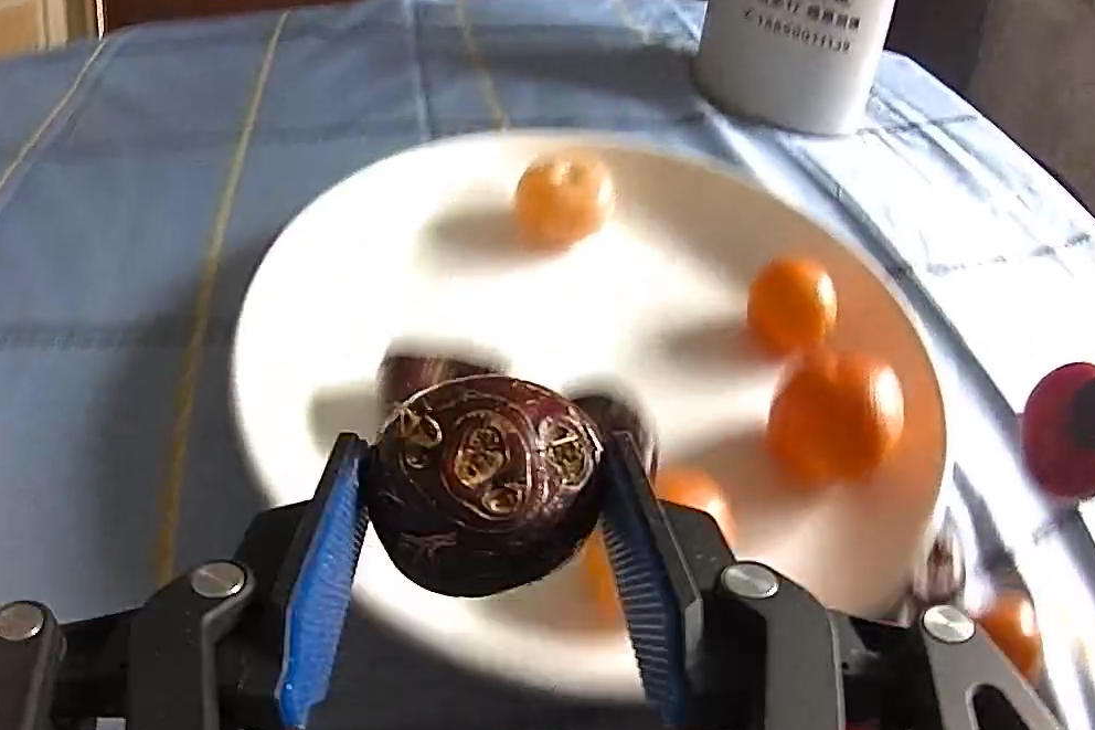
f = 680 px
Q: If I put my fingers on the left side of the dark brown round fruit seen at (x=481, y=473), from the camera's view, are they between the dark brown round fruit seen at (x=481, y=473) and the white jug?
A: no
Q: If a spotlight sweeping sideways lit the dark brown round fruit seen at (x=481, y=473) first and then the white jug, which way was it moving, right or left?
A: right
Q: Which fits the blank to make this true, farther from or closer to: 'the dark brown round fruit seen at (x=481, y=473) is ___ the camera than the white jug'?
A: closer to
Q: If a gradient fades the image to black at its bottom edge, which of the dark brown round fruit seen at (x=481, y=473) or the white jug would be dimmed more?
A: the dark brown round fruit
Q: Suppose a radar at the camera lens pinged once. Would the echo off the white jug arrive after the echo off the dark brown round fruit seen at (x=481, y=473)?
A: yes
